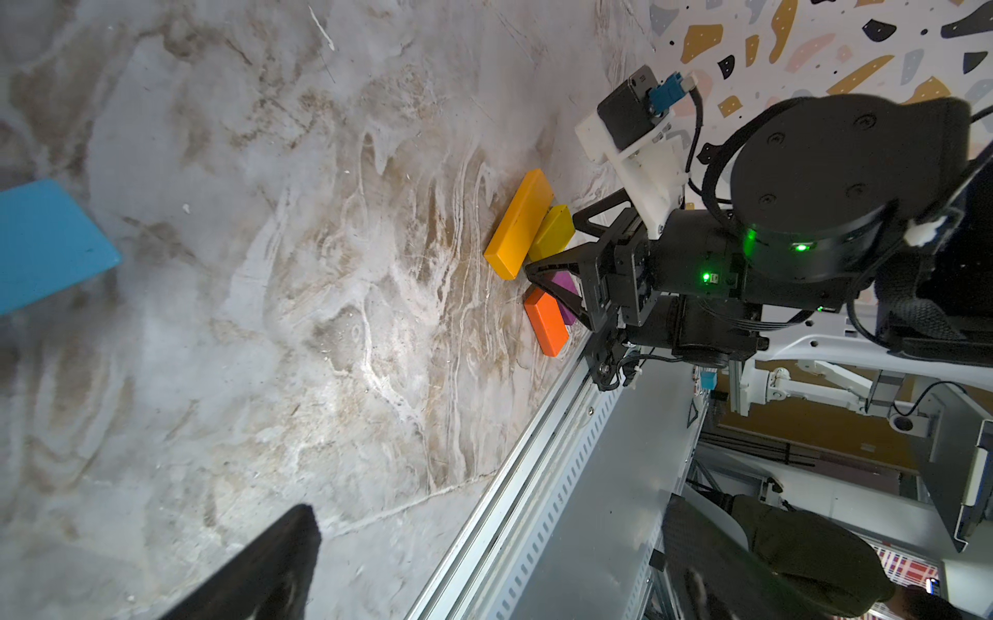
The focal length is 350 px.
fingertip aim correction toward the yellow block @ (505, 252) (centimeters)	1.2 to the right and 1.0 up
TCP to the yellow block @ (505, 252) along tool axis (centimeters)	20.4
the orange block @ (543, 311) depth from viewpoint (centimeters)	31.5
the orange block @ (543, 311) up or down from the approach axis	down
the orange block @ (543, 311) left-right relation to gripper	right
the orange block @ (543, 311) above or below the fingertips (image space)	above
